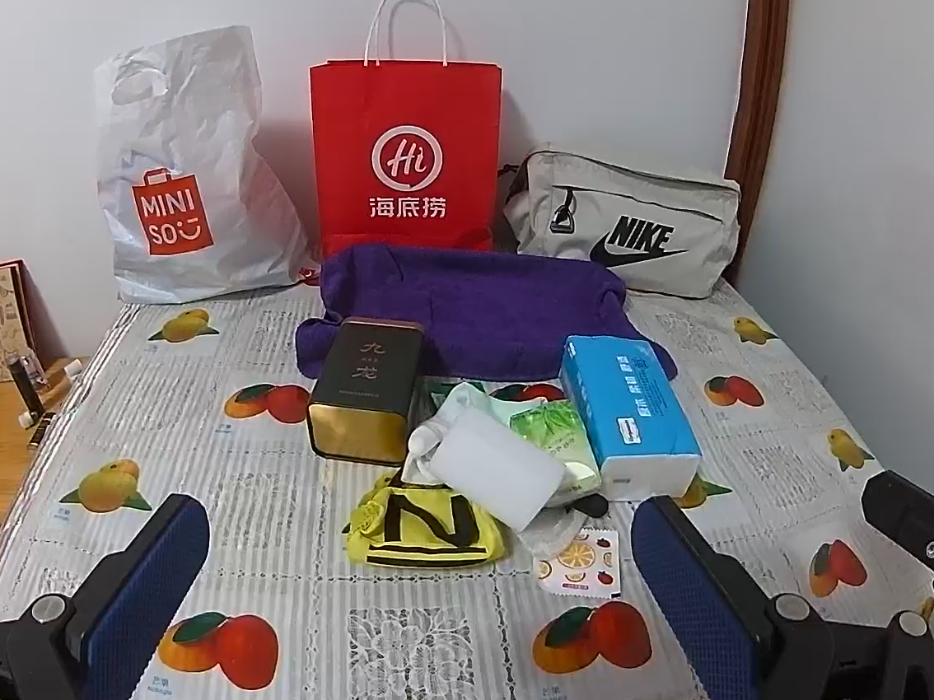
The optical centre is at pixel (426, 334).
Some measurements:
pos of the grey Nike pouch relative to cam, x right, y down, z forward, in inches
Answer: 10.8, -6.9, 24.5
How is the small fruit-print sachet positioned relative to the camera? Give its x, y, z in inches, where the axes are x right, y down, z forward.
Answer: 4.5, 5.8, 12.8
